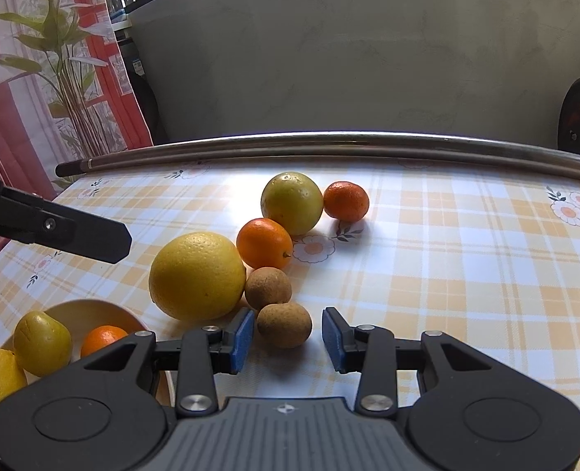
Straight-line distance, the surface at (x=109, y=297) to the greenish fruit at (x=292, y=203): 17 cm.
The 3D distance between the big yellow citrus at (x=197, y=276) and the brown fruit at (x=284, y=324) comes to 6 cm.
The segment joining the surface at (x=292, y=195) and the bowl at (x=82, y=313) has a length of 17 cm.
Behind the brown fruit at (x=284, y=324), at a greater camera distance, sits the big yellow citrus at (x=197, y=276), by 2 cm.
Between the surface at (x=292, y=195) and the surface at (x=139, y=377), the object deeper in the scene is the surface at (x=292, y=195).
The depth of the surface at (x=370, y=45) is 103 cm.
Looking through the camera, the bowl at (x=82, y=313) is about 18 cm away.
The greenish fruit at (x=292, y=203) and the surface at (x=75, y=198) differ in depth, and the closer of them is the greenish fruit at (x=292, y=203).
